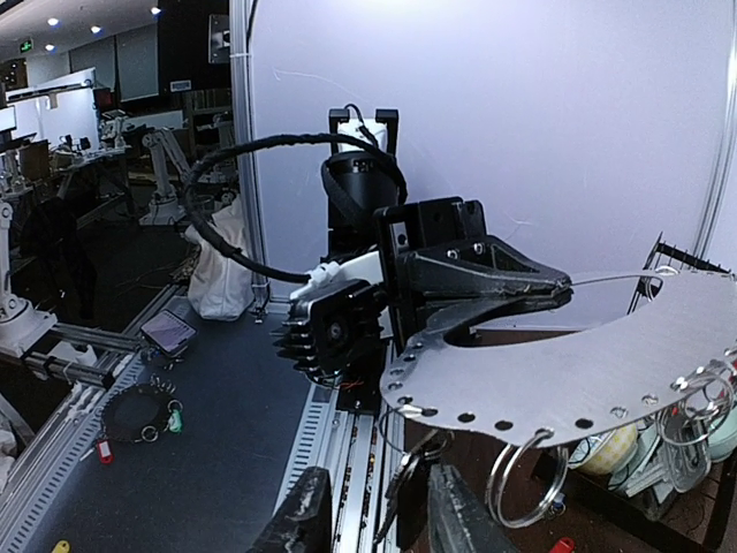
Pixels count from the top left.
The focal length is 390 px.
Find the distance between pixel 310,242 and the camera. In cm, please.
Roughly 79.7 centimeters.
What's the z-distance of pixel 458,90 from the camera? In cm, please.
Roughly 63.4 centimeters.
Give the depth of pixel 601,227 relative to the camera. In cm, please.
Close to 72.5 centimeters.
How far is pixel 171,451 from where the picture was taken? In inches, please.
Maybe 19.1 inches.
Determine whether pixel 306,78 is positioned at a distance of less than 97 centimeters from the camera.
Yes.
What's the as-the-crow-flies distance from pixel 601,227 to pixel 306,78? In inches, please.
My estimate is 25.9 inches.
